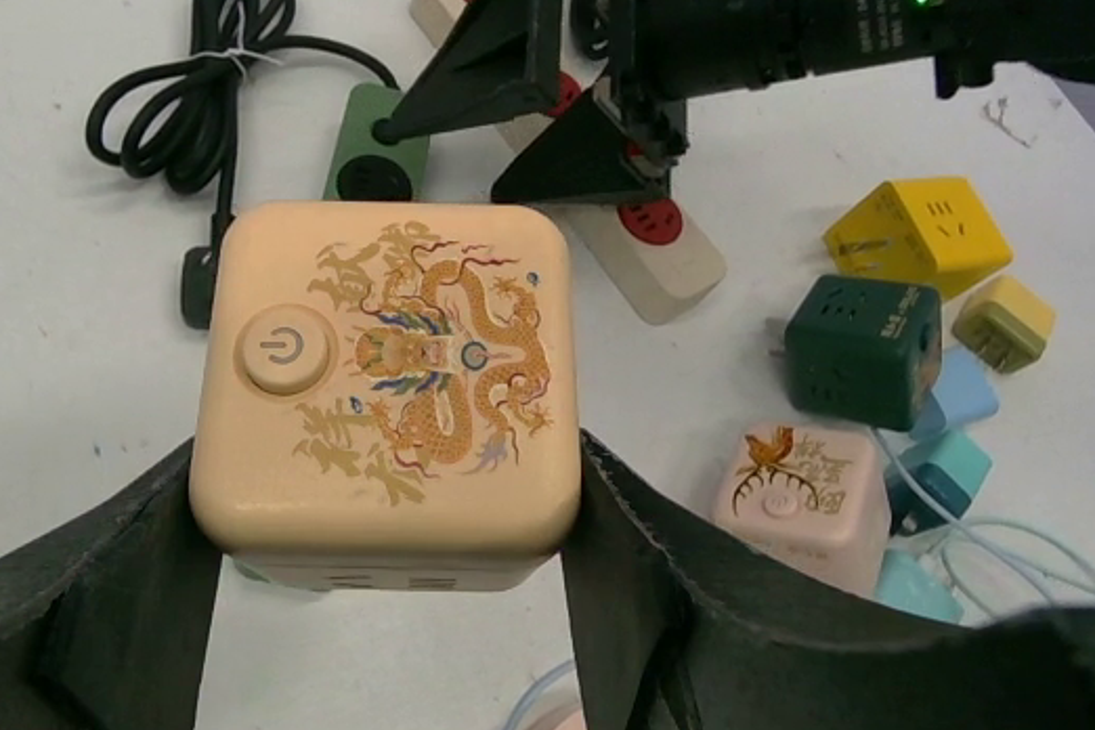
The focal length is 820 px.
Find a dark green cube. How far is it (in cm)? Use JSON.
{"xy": [865, 336], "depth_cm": 37.8}
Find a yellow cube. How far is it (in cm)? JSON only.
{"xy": [926, 231], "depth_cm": 43.3}
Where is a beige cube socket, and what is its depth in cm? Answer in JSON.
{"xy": [391, 420], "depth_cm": 11.4}
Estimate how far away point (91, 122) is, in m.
0.36
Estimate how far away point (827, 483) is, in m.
0.33
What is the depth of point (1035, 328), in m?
0.47
